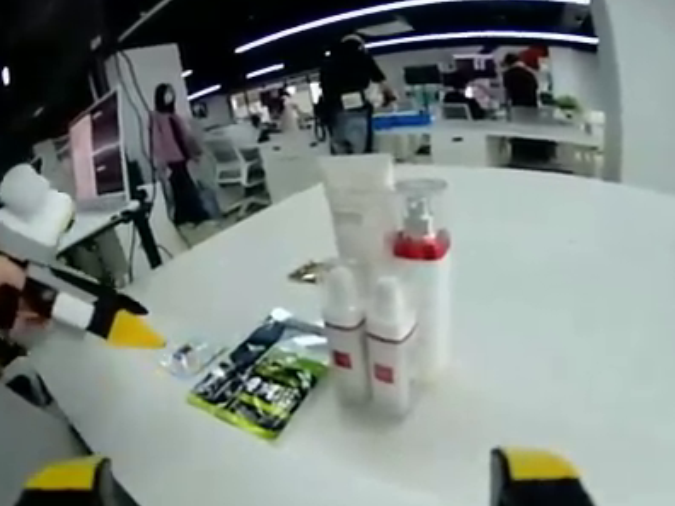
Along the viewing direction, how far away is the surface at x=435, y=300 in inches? About 9.8 in.
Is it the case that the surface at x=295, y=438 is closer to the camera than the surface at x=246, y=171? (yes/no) yes
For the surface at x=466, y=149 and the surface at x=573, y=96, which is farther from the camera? The farther one is the surface at x=573, y=96.
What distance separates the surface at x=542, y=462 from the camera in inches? About 3.2 in from the camera.
